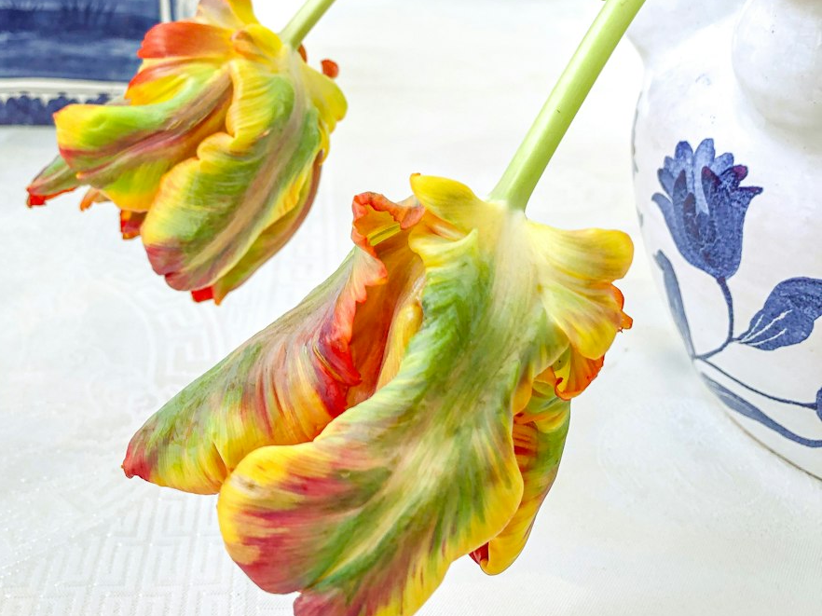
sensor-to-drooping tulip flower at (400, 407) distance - 26 centimetres.
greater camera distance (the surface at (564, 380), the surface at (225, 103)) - The surface at (225, 103).
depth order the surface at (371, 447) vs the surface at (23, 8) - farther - The surface at (23, 8).
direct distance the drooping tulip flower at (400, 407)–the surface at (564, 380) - 3 centimetres.
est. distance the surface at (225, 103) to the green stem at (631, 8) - 10 centimetres.
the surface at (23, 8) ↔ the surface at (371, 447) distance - 37 centimetres.
